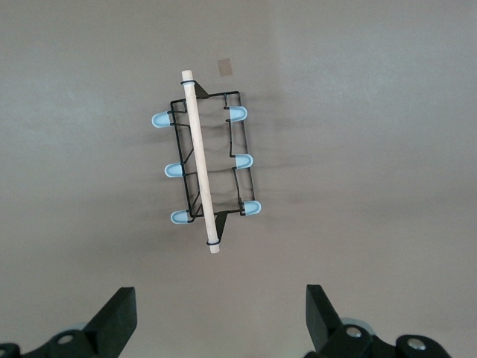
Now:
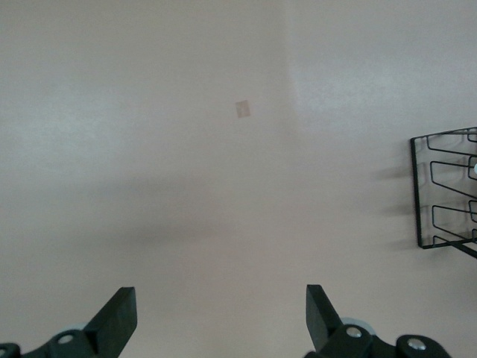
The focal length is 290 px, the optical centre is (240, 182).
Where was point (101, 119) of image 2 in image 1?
[79, 77]
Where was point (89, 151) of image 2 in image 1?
[67, 110]
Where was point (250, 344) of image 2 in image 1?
[233, 314]
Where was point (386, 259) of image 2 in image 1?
[372, 225]
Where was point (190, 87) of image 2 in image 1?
[170, 44]
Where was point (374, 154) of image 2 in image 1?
[360, 114]
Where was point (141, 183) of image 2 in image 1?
[121, 144]
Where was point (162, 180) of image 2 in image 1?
[143, 141]
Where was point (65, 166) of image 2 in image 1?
[42, 127]
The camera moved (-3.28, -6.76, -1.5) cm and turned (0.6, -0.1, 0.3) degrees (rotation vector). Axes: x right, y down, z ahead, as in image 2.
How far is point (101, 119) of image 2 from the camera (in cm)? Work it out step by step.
In image 1: (79, 77)
Lens distortion: small
Without the rotation = (79, 77) rotated by (-0.6, 0.1, -0.3) degrees = (80, 81)
Parallax in y = 81 - 119 = -38 px
Pixels from centre = 81 - 182 = -101 px
Depth = (focal length * move down - pixels from centre * move ahead) / parallax = (290 * (-6.76) - (-101) * (-1.5)) / (-38) = (-1960.4 - 151.5) / (-38) = -2111.9 / (-38) = 55.6 cm
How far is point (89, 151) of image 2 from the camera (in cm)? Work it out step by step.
In image 1: (67, 110)
Lens distortion: small
Without the rotation = (67, 110) rotated by (-0.6, 0.1, -0.3) degrees = (68, 114)
Parallax in y = 114 - 151 = -37 px
Pixels from centre = 114 - 182 = -68 px
Depth = (focal length * move down - pixels from centre * move ahead) / parallax = (290 * (-6.76) - (-68) * (-1.5)) / (-37) = (-1960.4 - 102) / (-37) = -2062.4 / (-37) = 55.7 cm
